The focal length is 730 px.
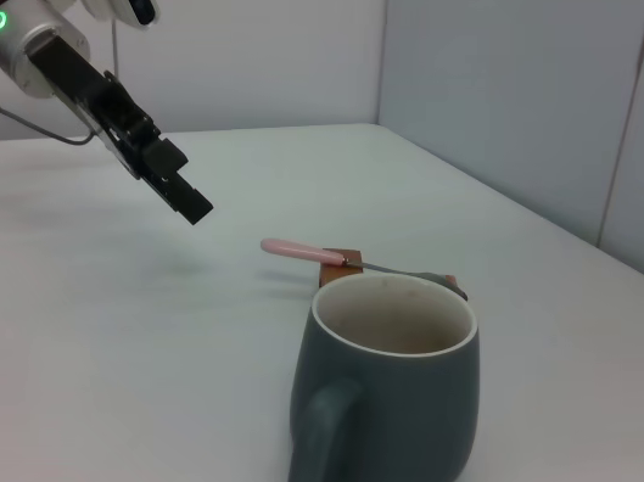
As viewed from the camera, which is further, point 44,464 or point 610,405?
point 610,405

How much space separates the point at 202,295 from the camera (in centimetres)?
53.0

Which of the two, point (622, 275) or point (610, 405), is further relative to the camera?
point (622, 275)

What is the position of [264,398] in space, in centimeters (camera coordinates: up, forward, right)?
(-9.1, 42.5, -3.3)

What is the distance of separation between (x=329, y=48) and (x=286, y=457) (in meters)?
0.680

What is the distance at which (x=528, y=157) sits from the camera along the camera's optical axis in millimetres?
741

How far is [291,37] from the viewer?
3.070 ft

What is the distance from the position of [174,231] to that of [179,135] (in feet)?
0.951

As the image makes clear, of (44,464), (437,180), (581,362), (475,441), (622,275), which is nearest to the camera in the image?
(44,464)

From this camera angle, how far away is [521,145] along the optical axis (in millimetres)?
748

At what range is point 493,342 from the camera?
1.646 ft

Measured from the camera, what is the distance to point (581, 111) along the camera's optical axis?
2.194ft

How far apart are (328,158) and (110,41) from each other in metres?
0.296

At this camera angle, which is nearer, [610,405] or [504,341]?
[610,405]

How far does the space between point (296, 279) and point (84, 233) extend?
0.617ft

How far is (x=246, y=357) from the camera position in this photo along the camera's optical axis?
46.2 cm

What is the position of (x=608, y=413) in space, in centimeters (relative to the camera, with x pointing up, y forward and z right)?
(-10.1, 43.7, 16.8)

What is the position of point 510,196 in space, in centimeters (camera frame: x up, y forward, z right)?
(4.6, 77.3, 19.7)

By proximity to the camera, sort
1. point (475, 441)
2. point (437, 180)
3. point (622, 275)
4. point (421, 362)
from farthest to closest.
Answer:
point (437, 180)
point (622, 275)
point (475, 441)
point (421, 362)

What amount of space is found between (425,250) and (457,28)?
0.315 meters

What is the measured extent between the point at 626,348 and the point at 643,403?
2.54 inches

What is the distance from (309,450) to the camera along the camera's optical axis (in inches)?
11.91

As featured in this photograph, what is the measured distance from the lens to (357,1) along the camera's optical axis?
3.089ft
